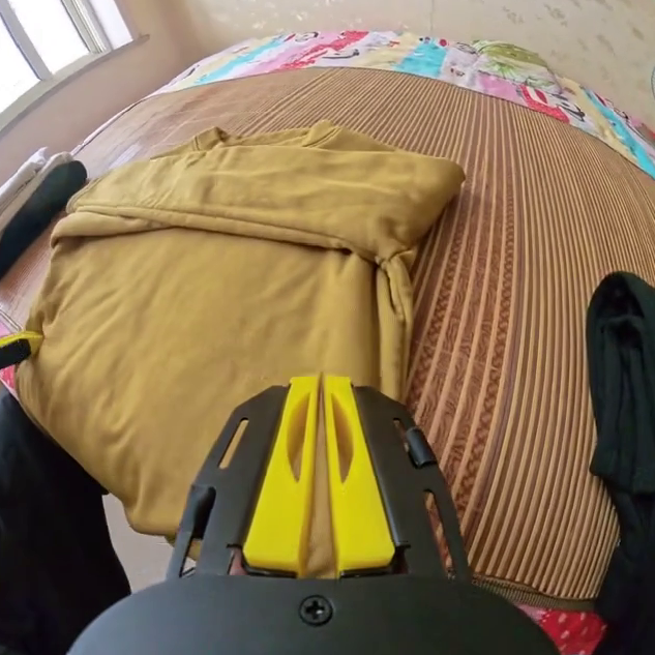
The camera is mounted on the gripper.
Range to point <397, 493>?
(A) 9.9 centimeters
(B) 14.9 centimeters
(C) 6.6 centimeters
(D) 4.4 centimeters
(C)
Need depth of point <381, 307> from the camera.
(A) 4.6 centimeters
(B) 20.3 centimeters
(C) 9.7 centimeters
(B)
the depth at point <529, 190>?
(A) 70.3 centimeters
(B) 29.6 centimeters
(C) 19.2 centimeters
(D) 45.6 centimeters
(B)
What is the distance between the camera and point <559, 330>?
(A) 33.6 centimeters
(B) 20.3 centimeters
(B)
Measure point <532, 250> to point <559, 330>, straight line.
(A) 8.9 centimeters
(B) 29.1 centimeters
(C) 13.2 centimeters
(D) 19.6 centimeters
(A)
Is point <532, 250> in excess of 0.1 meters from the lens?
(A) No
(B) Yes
(B)
